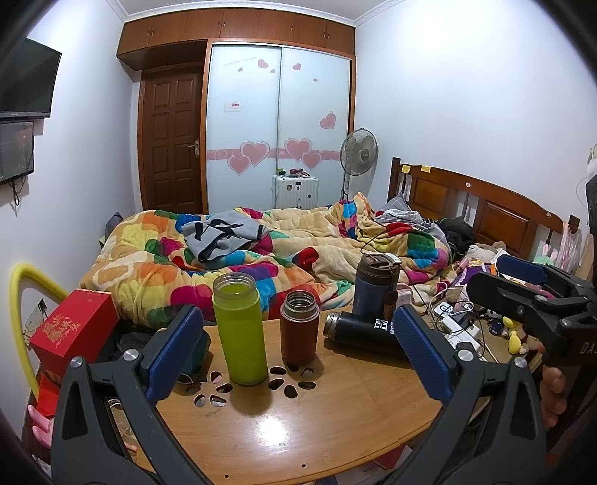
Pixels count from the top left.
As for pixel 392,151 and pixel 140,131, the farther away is pixel 140,131.
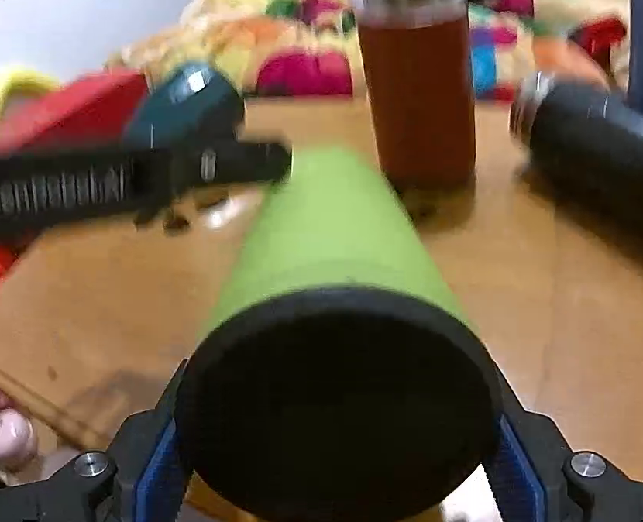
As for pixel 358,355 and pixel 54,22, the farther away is pixel 54,22.
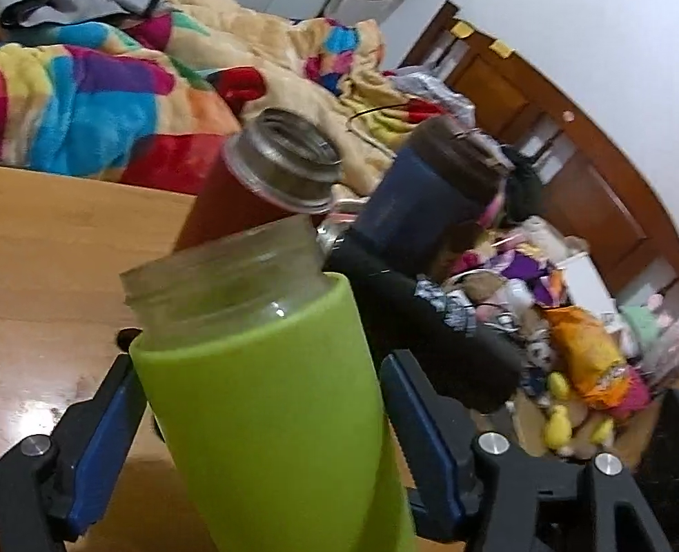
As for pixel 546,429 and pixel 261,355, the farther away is pixel 546,429.
